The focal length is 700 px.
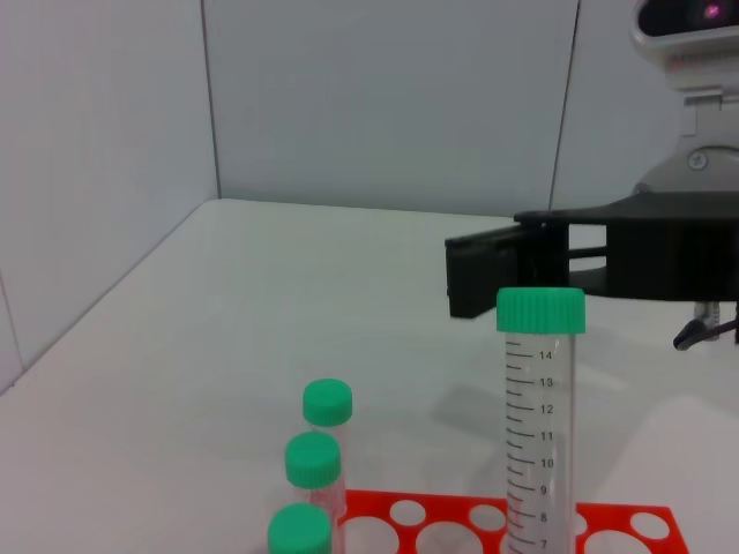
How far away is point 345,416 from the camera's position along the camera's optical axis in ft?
0.966

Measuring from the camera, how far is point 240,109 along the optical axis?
795 millimetres

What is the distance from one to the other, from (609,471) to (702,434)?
8.2 centimetres

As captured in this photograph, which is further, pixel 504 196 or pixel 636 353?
pixel 504 196

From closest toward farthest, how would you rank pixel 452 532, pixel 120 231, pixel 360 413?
pixel 452 532, pixel 360 413, pixel 120 231

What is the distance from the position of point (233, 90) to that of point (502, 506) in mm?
594

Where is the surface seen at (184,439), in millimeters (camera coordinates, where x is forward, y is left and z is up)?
(449, 113, -101)

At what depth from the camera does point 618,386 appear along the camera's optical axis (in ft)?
1.686

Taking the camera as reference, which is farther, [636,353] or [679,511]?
[636,353]

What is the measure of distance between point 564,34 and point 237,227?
1.289 feet

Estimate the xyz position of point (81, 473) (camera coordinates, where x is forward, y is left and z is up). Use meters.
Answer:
(0.420, 0.166, -0.115)

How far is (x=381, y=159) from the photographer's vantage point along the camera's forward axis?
2.638 ft

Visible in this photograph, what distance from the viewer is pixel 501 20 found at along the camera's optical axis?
2.379ft

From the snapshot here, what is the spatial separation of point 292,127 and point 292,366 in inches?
14.34

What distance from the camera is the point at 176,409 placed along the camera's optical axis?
0.476m

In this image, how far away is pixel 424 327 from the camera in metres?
0.580

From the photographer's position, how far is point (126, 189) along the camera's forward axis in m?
0.630
